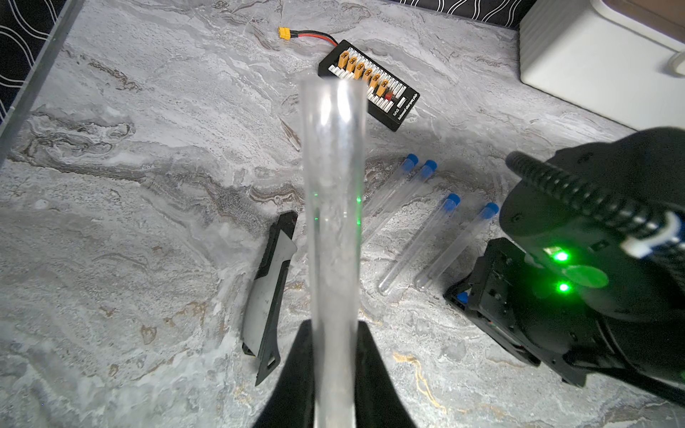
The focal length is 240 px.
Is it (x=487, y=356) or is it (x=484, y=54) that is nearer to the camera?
(x=487, y=356)

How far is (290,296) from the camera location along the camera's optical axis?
25.6 cm

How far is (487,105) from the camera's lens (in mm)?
408

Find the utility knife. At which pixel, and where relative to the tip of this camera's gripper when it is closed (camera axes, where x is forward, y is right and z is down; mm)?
(268, 293), offset (140, -68, 33)

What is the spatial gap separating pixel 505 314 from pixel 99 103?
0.469 metres

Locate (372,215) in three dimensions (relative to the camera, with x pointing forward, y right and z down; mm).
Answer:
(300, 43, 16)

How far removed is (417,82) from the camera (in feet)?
1.293

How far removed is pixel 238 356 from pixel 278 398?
0.716 ft

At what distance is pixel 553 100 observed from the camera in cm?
44.7

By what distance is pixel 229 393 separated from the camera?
8.67 inches

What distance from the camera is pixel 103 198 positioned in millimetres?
253

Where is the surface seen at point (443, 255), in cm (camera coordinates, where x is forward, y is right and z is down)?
(30.2, 13.2, 6.3)

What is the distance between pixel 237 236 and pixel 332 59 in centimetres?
26.7

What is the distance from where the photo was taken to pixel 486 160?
1.203ft

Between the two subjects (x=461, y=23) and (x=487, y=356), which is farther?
(x=461, y=23)

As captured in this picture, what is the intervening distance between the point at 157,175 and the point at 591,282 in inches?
14.34

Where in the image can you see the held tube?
(334, 185)

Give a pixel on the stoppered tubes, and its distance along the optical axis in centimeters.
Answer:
(419, 242), 30.2 centimeters

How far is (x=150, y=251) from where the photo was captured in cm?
24.5

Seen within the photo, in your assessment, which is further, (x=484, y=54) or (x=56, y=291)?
(x=484, y=54)
